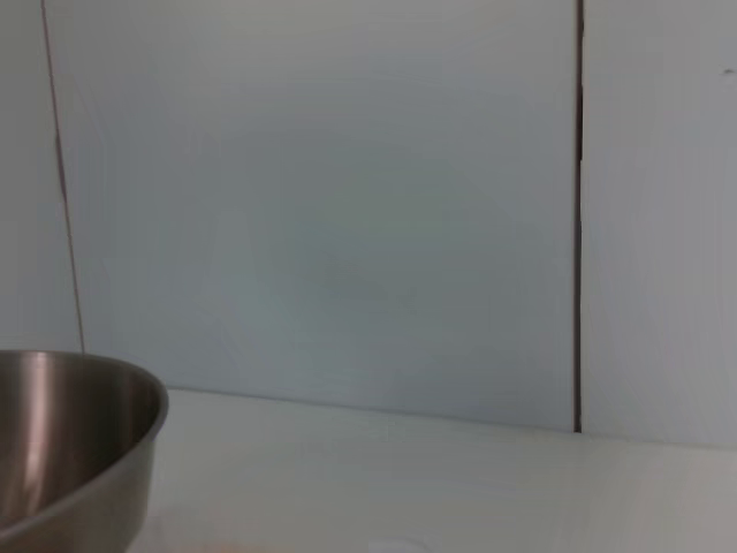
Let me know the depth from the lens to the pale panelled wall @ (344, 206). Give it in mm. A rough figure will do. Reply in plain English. The camera sees the pale panelled wall @ (344, 206) at a depth of 471 mm.
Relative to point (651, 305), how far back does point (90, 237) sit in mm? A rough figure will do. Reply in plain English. Relative to the camera, point (90, 237) is deeper than point (651, 305) by 152 mm.
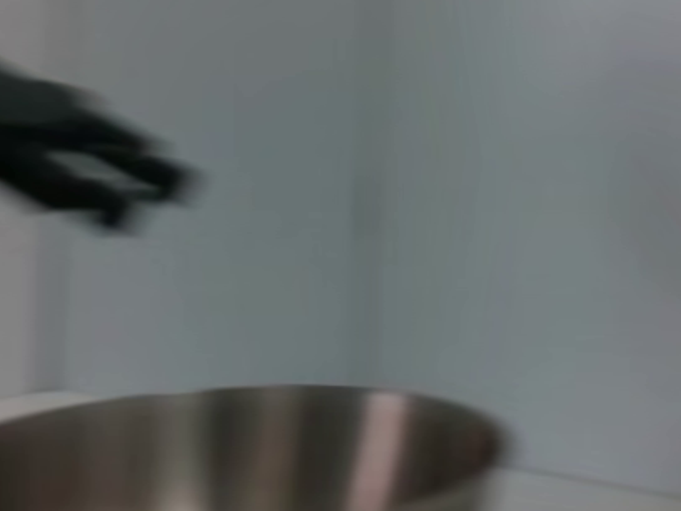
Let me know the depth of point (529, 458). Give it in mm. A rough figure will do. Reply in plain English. The camera sees point (529, 458) at a depth of 644 mm.
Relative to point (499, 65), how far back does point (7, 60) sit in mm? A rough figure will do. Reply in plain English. Relative to the camera, point (7, 60) is deeper than point (499, 65) by 306 mm.
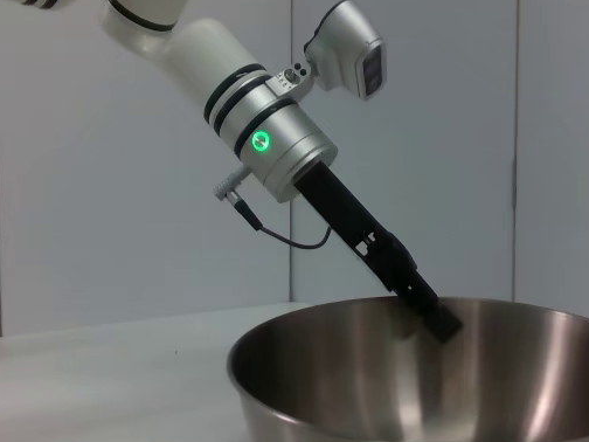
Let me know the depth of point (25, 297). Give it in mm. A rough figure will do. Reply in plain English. The camera sees point (25, 297) at a depth of 852 mm.
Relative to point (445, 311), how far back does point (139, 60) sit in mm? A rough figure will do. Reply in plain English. Relative to the camera, point (139, 60) is deeper than point (445, 311) by 429 mm.
